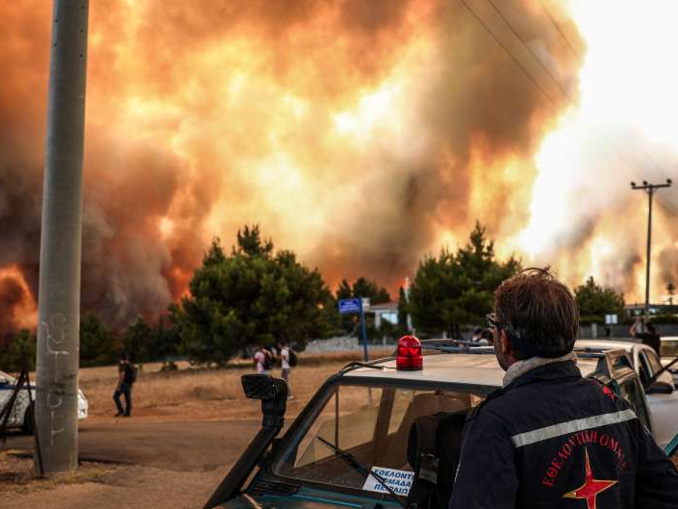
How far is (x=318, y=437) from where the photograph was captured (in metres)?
3.93

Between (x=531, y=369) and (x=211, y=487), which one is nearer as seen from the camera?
(x=531, y=369)

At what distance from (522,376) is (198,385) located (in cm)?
2657

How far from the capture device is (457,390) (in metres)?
3.72

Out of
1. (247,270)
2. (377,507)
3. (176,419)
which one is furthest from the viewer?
(247,270)

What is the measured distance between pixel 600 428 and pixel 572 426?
11 centimetres

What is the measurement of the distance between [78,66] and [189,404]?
14.4m

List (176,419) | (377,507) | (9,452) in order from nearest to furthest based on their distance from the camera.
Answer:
1. (377,507)
2. (9,452)
3. (176,419)

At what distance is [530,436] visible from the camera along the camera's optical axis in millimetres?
1840

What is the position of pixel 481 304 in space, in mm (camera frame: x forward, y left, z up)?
(49082, -9378, -3308)

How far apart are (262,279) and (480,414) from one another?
142 feet

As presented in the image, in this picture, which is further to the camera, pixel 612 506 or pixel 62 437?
pixel 62 437

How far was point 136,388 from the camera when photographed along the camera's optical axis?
29.9 metres

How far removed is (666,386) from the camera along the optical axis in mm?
7600

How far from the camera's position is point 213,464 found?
10.2m

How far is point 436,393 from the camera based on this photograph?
150 inches

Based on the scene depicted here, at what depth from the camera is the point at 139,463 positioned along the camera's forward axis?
10170mm

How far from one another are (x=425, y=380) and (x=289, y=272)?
139ft

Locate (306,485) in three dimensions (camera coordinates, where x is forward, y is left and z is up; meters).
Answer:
(3.63, 0.16, -1.11)

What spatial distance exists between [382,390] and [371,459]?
0.43 meters

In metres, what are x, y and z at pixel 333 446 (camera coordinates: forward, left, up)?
(3.85, 0.03, -0.98)

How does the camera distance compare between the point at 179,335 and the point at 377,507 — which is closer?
the point at 377,507

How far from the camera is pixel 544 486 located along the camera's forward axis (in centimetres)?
184
